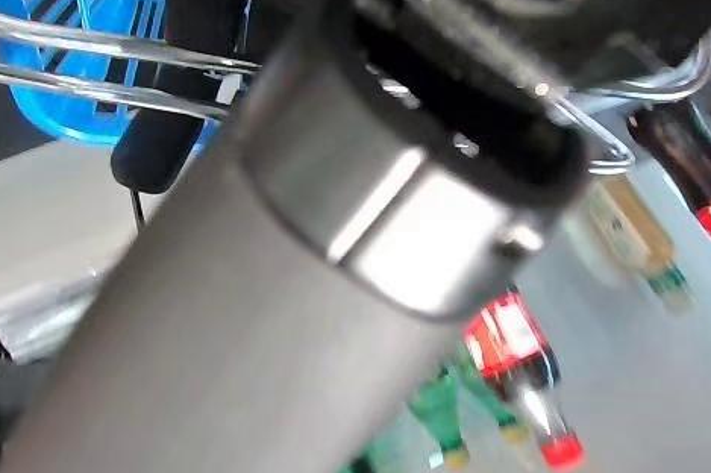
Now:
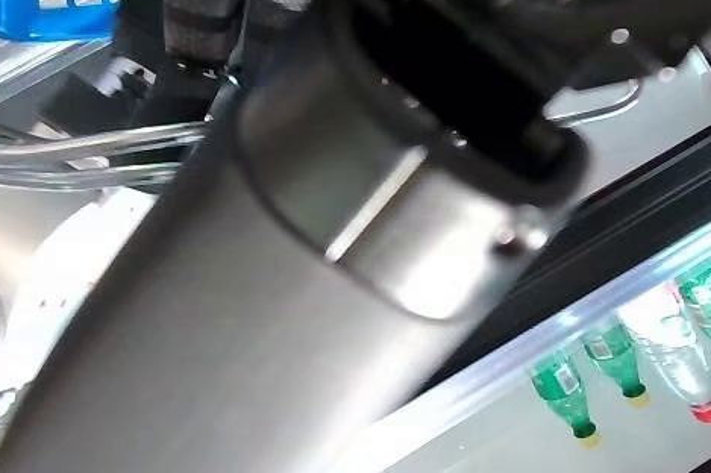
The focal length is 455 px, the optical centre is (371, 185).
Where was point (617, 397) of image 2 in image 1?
out of view
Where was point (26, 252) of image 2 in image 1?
out of view
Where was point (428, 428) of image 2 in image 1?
out of view
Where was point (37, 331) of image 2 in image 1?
out of view
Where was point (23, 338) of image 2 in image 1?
out of view
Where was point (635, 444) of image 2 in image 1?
out of view
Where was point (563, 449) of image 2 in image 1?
out of view
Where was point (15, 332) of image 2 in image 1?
out of view
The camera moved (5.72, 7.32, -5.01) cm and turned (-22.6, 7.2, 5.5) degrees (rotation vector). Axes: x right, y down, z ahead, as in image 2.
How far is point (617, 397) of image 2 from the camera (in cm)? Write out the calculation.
Match in image 1: out of view, so can't triangulate
Estimated depth ~ 54.9 cm
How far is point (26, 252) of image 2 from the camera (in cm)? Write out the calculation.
Match in image 1: out of view, so can't triangulate
Estimated depth ~ 16.0 cm
